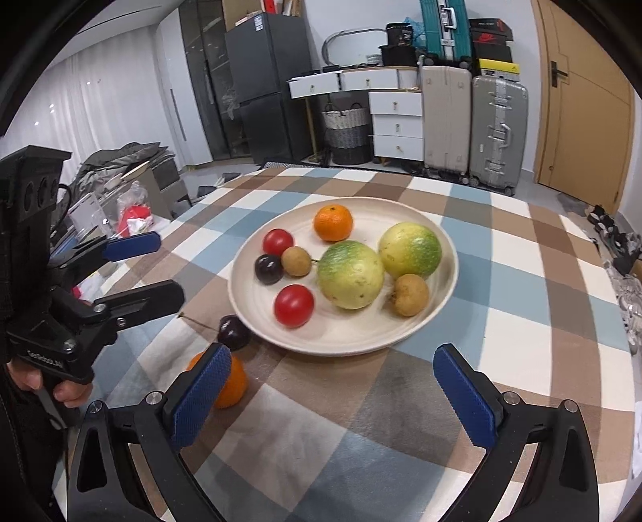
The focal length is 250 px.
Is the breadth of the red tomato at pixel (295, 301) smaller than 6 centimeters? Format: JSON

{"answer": true}

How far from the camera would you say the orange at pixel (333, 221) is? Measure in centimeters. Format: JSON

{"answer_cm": 25.3}

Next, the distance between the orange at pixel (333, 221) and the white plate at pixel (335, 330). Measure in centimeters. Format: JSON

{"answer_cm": 11.7}

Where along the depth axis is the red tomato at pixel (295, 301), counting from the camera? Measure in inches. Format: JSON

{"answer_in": 7.1}

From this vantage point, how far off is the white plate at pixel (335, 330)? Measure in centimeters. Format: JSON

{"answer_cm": 19.2}

